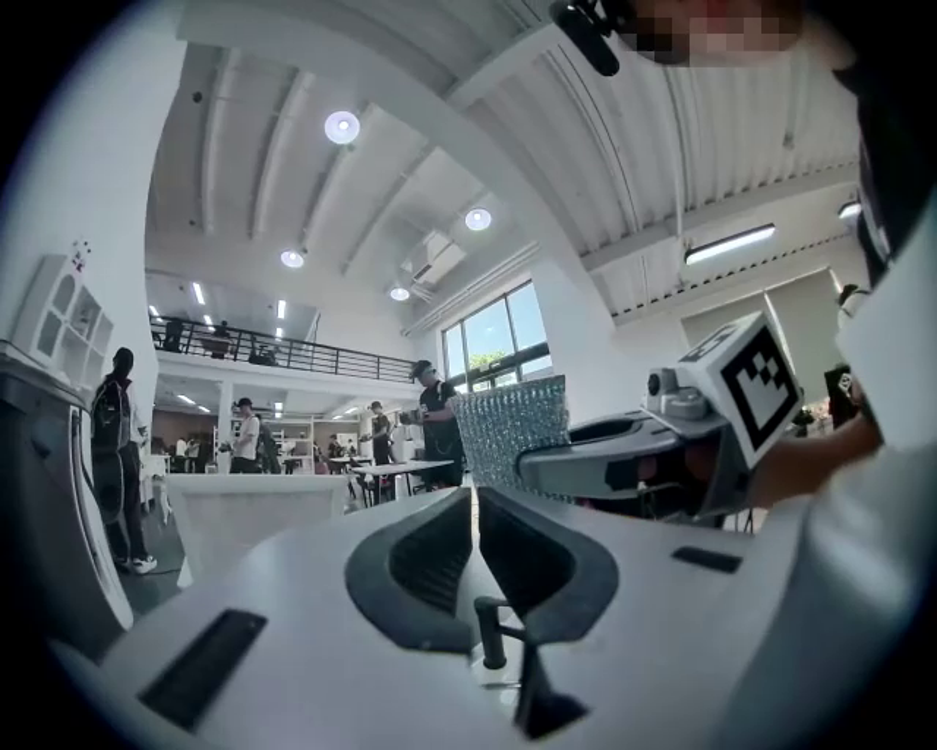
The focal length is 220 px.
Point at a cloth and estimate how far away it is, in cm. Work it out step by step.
Pixel: (514, 425)
Edge pixels: (464, 448), (567, 427)
Size in pixels = √((567 − 464)² + (448 − 427)²) = 105 px
True size ≈ 7.7 cm
Distance from the camera = focal length × true size ÷ size in pixels = 220 × 7.7 ÷ 105 = 16.1 cm
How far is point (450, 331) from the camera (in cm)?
675.3
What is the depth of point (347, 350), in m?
5.544
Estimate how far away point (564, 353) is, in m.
4.019
